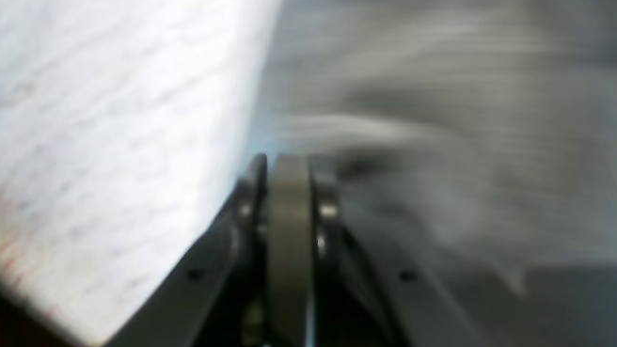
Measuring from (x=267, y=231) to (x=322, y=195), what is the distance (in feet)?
0.047

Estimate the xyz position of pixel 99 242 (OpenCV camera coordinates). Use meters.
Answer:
(-0.163, 0.054, 0.395)

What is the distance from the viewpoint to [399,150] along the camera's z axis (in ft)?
0.802

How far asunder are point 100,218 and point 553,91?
0.323 metres

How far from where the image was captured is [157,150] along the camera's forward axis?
35.2 cm

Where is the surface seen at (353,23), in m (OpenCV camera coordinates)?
(0.021, -0.071, 0.262)

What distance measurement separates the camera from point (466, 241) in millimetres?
226

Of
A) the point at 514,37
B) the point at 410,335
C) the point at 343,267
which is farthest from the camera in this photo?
the point at 514,37

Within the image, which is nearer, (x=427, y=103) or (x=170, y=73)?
(x=427, y=103)

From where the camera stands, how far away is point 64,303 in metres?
0.426

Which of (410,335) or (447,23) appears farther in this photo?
(447,23)

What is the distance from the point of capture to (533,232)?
20.6cm

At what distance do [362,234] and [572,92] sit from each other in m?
0.155

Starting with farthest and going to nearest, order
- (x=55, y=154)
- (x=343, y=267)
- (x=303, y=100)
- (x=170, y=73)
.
1. (x=55, y=154)
2. (x=170, y=73)
3. (x=303, y=100)
4. (x=343, y=267)

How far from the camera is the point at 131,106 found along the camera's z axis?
36.7cm

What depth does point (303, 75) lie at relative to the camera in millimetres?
276

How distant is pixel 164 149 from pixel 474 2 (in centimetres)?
21.1

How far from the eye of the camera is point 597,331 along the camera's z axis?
186mm

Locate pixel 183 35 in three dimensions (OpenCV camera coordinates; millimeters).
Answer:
(-78, -85, 335)

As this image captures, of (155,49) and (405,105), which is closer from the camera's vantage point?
(405,105)

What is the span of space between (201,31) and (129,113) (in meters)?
0.088

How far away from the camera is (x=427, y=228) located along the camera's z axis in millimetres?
235

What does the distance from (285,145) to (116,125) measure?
0.533ft
